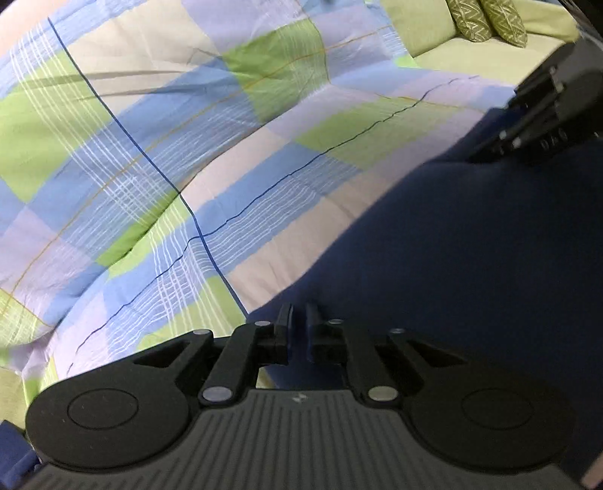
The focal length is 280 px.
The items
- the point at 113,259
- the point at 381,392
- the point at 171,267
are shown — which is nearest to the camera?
the point at 381,392

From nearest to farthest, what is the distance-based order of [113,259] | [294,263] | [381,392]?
[381,392], [294,263], [113,259]

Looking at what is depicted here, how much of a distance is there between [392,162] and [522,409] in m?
0.27

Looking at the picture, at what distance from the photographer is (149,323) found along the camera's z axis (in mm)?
268

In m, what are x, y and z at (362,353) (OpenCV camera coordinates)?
(0.017, 0.031, 0.080)

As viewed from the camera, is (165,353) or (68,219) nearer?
(165,353)

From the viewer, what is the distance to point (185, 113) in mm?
395

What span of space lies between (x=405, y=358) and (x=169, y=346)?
75mm

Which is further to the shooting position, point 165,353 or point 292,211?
point 292,211

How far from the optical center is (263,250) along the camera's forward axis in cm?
27.1

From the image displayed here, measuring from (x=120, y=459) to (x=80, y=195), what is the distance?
451mm

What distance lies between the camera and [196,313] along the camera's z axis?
0.25 meters

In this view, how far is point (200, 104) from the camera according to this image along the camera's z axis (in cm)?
40.4

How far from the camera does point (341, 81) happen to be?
51.0 centimetres

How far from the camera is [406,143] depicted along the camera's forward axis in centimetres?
29.6

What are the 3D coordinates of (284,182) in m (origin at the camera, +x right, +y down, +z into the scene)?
(-0.026, -0.082, 0.334)

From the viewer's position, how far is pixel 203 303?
25.6 centimetres

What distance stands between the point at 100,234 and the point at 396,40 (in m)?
0.74

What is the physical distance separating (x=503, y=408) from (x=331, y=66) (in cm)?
60.6

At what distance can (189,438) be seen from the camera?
46mm

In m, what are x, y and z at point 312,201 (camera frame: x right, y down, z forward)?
(0.006, -0.051, 0.290)

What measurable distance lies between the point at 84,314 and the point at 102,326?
9.5cm
